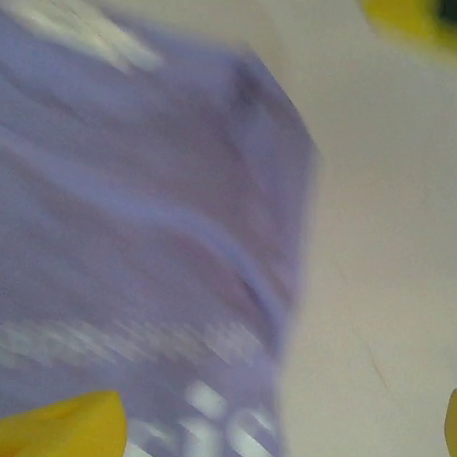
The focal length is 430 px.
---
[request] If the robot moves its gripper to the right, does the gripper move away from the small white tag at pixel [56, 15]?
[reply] Yes
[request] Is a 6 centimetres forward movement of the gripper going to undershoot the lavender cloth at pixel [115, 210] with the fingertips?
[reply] Yes
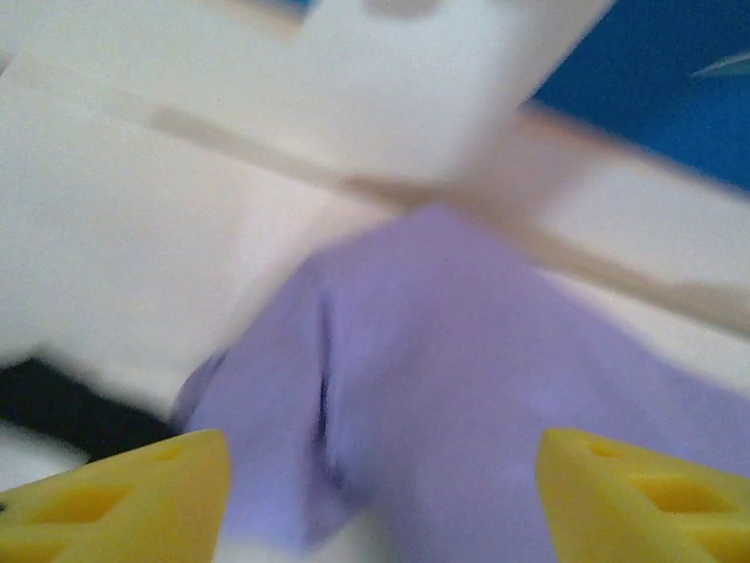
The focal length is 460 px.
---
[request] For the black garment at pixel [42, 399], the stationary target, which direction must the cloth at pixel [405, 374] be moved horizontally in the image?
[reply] Left
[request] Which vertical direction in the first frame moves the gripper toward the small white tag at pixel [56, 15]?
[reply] Up
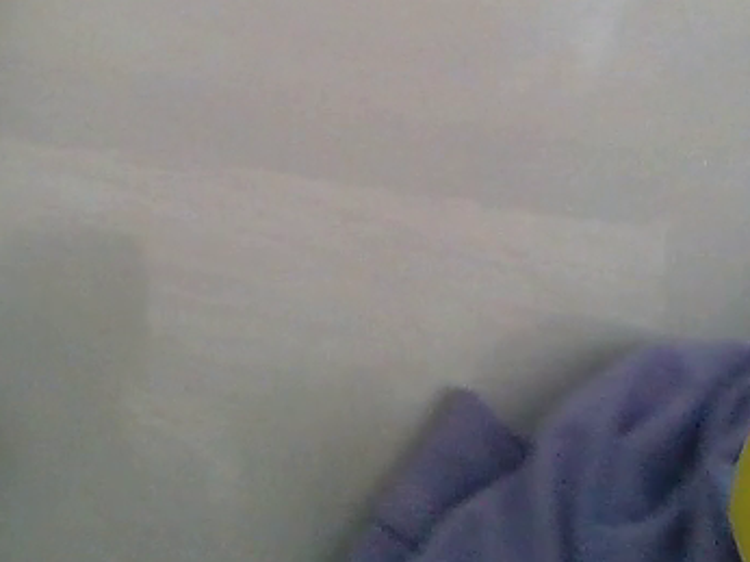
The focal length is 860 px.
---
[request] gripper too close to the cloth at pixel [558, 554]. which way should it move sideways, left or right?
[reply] Left
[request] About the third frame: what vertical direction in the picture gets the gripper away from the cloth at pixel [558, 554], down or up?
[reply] Up
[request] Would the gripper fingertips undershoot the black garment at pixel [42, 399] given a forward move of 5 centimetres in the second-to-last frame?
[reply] Yes
